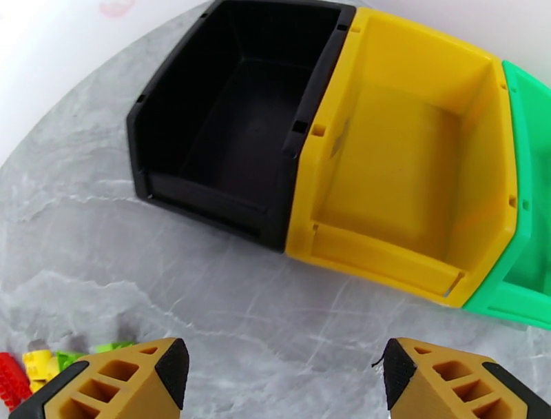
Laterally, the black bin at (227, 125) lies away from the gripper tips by two inches to the left.
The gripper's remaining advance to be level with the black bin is seven inches.
